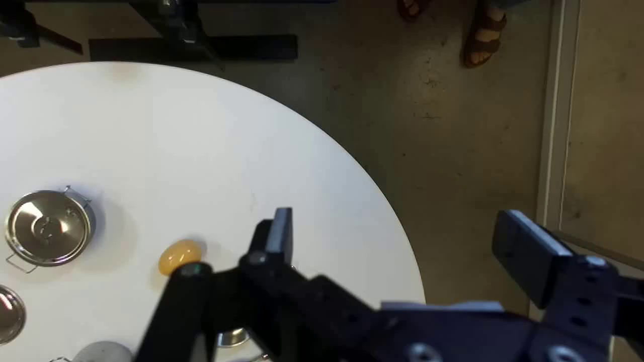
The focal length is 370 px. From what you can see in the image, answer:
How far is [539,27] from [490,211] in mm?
664

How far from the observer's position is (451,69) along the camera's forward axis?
1260 mm

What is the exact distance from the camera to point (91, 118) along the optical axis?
0.484m

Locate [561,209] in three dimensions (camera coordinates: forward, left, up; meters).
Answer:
(1.334, -0.858, -0.099)

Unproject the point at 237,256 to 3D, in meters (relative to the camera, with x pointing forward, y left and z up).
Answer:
(0.541, 0.126, -0.108)

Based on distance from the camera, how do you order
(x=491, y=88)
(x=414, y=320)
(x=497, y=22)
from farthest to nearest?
(x=491, y=88) > (x=497, y=22) > (x=414, y=320)

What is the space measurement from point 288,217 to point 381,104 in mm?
1149

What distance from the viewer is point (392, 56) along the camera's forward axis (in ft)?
4.015

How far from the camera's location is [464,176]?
132.8cm

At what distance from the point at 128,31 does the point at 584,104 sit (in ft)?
4.892

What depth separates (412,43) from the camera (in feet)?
4.024

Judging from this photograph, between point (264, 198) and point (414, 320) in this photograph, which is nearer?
point (414, 320)

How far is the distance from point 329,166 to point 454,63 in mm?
923

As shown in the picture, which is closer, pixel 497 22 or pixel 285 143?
pixel 285 143

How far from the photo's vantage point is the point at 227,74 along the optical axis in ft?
3.840

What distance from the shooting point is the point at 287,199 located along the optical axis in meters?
0.538

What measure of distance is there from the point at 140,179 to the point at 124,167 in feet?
0.083

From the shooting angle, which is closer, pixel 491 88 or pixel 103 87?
pixel 103 87

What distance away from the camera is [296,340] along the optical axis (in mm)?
96

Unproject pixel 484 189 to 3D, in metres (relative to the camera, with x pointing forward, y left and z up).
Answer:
(1.346, -0.584, -0.025)

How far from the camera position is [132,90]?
487 millimetres

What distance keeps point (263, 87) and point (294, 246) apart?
77.0cm

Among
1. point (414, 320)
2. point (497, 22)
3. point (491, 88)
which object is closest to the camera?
point (414, 320)
